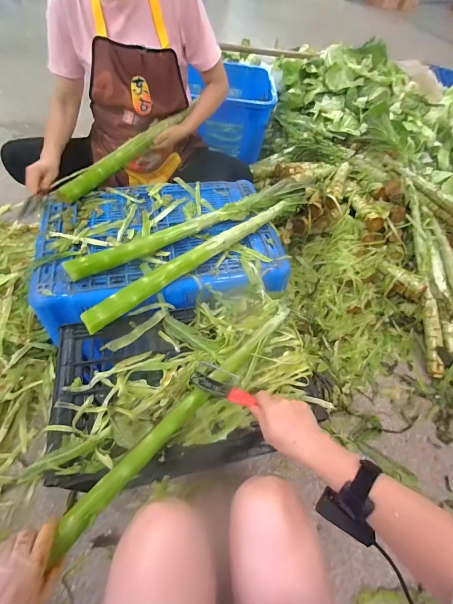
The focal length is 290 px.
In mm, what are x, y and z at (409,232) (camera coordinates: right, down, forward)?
(630, -238, 1003)

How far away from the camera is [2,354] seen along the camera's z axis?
0.761 meters

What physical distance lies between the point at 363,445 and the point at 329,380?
0.248 meters

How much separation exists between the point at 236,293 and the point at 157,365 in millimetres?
237

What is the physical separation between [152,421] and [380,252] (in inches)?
36.71

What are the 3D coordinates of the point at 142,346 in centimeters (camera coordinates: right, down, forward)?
(-17.2, 9.1, 59.8)

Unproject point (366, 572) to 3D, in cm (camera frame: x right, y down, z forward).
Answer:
(31.4, 61.0, 65.8)

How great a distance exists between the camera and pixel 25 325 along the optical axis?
82.2 cm

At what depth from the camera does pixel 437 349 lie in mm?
945

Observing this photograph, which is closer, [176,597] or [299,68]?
[176,597]

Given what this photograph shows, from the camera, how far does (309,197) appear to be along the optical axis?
98.2 centimetres

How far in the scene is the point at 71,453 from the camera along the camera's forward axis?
18.17 inches

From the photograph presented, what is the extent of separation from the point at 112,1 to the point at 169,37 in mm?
149

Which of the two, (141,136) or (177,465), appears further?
(141,136)

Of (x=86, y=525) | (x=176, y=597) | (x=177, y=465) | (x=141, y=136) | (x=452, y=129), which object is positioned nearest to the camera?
(x=176, y=597)

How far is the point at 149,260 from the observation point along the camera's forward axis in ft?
2.216

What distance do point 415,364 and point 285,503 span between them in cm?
82.3

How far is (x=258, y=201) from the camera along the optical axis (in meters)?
0.791

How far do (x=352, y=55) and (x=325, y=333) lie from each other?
5.183ft

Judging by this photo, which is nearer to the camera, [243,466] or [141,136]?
[243,466]

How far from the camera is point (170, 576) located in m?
0.349

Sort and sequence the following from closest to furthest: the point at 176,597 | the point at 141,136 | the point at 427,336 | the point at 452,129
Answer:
the point at 176,597
the point at 141,136
the point at 427,336
the point at 452,129

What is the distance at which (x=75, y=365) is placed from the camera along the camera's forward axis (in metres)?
0.556
